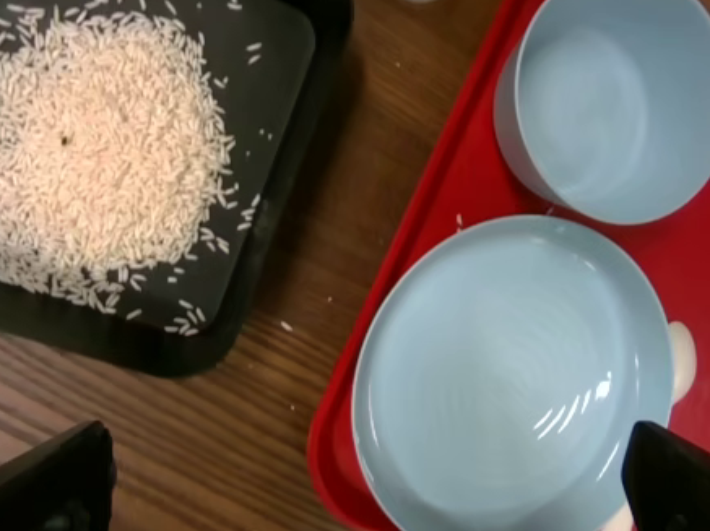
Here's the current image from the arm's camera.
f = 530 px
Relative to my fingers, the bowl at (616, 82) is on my right.
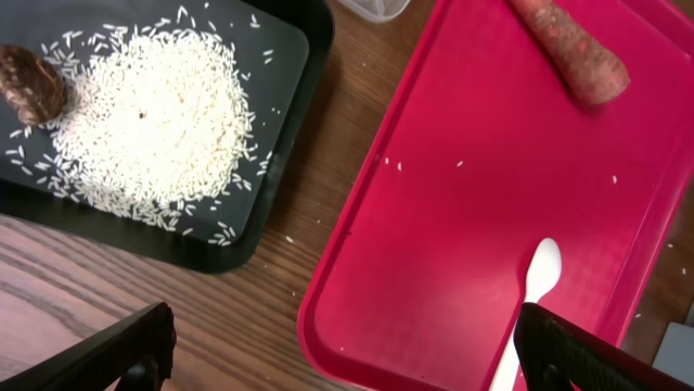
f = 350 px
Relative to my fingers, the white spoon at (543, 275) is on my right.
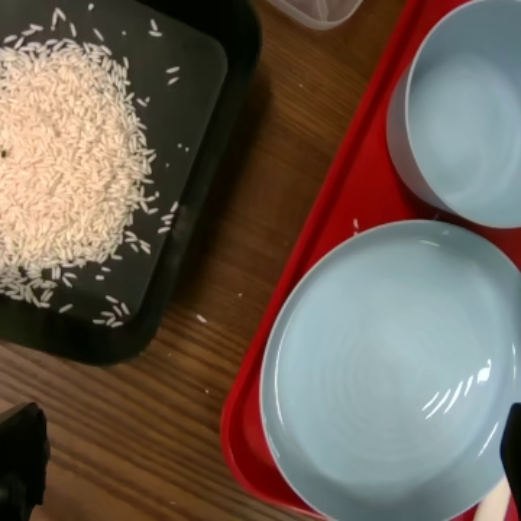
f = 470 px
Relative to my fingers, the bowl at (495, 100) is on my right.
